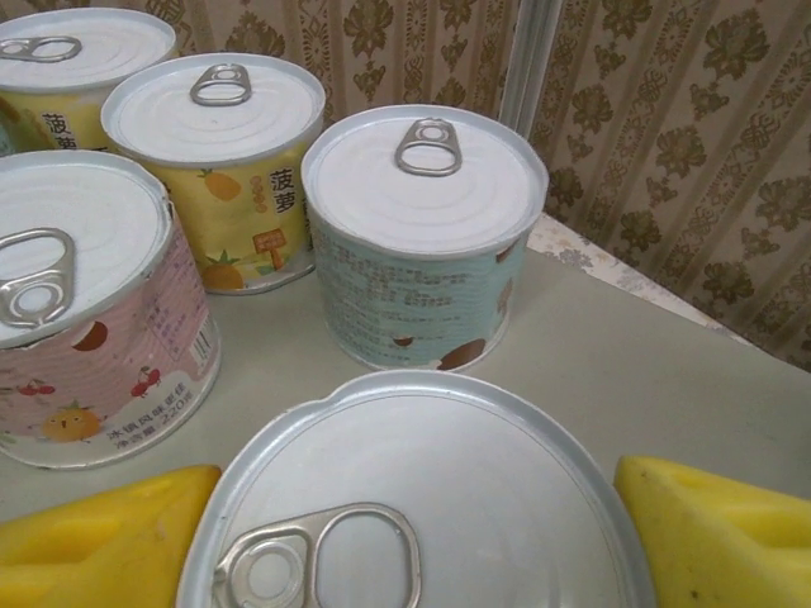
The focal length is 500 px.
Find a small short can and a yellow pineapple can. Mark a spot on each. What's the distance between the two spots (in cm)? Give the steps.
Small short can: at (412, 488), depth ≈ 8.4 cm
Yellow pineapple can: at (63, 57), depth ≈ 19.0 cm
Difference in the image plane ≈ 18.6 cm
Depth difference = 19.0 - 8.4 = 10.6 cm
Straight-line distance = sqrt(difference in the image plane^2 + depth difference^2) = sqrt(18.6^2 + 10.6^2) = 21.4 cm
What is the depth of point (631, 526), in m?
0.082
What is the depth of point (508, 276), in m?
0.155
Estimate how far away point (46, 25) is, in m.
0.206
